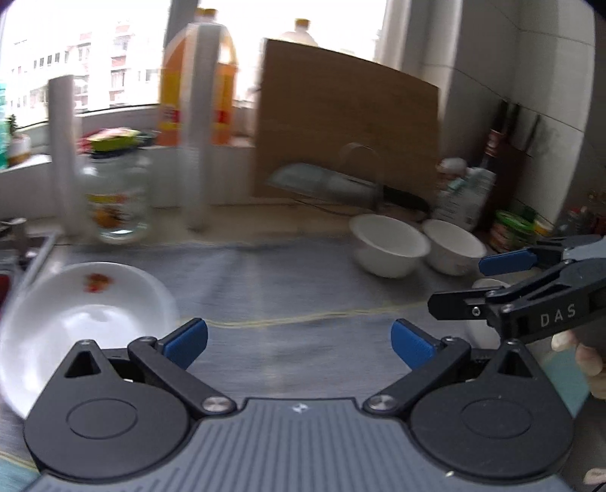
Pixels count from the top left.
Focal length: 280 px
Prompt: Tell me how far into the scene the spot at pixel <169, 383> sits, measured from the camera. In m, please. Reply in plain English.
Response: In camera coordinates, the spot at pixel <169, 383> has a depth of 0.067 metres.

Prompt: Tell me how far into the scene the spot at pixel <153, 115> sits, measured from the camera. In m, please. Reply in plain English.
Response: In camera coordinates, the spot at pixel <153, 115> has a depth of 0.453 metres.

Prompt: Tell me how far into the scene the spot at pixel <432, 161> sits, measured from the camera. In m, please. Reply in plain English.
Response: In camera coordinates, the spot at pixel <432, 161> has a depth of 0.481 metres.

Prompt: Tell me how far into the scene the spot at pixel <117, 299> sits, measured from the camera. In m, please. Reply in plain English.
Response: In camera coordinates, the spot at pixel <117, 299> has a depth of 0.235 metres.

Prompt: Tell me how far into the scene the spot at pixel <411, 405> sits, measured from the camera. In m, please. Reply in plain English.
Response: In camera coordinates, the spot at pixel <411, 405> has a depth of 0.060 metres.

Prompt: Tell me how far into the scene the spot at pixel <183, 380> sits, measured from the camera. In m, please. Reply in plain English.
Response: In camera coordinates, the spot at pixel <183, 380> has a depth of 0.069 metres.

